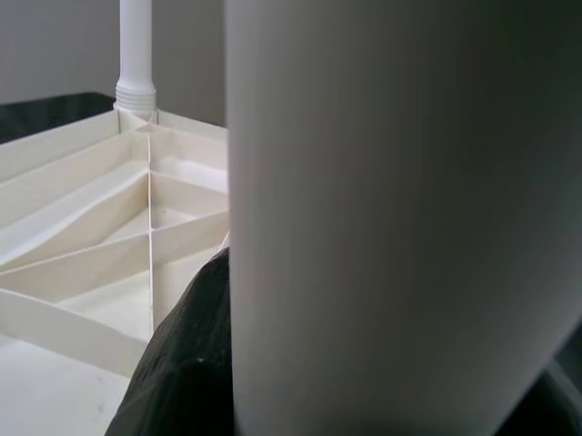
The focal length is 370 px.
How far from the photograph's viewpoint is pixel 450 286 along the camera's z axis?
52 mm

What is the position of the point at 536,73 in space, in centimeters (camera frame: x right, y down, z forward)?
(2.8, -1.6, 4.3)

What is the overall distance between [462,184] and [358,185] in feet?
0.042

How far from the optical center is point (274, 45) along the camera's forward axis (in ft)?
0.154

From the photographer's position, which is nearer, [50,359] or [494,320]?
[494,320]

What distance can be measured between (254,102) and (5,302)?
0.218m

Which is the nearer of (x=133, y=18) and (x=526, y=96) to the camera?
(x=526, y=96)

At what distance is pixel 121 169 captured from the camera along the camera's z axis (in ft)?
1.250

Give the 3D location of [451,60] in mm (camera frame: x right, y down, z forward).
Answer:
(18, -17, 42)

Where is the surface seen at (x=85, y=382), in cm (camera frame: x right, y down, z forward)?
(-10.5, 8.6, 18.7)

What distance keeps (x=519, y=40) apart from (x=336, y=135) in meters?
0.023

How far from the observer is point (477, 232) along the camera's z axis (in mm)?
49

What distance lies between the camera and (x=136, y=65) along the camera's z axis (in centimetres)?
43.0

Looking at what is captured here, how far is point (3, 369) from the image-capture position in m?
0.182

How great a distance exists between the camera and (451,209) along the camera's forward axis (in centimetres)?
4.8

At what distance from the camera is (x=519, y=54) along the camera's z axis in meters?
0.042

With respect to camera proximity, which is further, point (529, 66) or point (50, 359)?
point (50, 359)

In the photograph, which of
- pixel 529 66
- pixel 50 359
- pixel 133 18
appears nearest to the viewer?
pixel 529 66

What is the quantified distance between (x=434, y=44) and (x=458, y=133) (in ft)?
0.035

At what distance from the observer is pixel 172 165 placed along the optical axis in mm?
406

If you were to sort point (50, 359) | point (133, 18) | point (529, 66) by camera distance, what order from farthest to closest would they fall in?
point (133, 18)
point (50, 359)
point (529, 66)

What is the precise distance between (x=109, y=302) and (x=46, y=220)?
11.1 cm
